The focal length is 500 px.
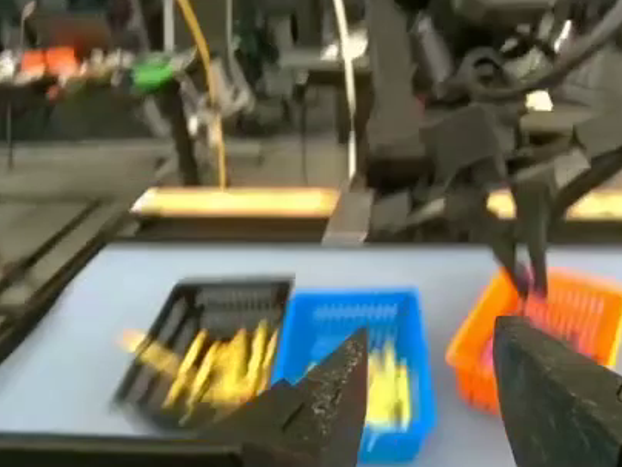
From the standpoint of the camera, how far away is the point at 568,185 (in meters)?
0.52

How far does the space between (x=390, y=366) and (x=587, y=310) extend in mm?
189

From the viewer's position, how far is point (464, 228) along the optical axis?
336 mm

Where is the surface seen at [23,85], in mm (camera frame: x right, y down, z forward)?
(-966, -500, 1841)

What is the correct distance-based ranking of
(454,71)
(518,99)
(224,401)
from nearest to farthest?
(518,99) → (454,71) → (224,401)

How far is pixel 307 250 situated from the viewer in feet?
1.98

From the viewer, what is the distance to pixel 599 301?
1.364ft

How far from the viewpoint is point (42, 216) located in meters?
2.70

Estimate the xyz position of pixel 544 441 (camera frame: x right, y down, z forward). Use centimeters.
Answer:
(3.6, 3.2, 7.2)

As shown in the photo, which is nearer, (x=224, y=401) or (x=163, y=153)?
(x=224, y=401)

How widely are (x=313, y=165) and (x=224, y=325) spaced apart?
2216 millimetres

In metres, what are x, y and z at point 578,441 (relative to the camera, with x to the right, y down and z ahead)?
(0.036, 0.028, 0.061)

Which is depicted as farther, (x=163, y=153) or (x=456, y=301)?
(x=163, y=153)

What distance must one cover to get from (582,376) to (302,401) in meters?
0.04

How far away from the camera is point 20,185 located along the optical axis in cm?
309.8

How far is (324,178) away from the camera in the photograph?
251.5 centimetres

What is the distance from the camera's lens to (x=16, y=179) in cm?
317.4

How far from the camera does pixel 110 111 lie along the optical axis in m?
3.52

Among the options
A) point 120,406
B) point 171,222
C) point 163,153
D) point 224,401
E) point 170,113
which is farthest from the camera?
point 163,153

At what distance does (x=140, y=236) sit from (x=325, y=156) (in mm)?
2163

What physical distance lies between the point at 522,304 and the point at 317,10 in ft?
2.33

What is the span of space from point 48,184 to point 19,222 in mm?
458

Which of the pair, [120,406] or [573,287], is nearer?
[120,406]
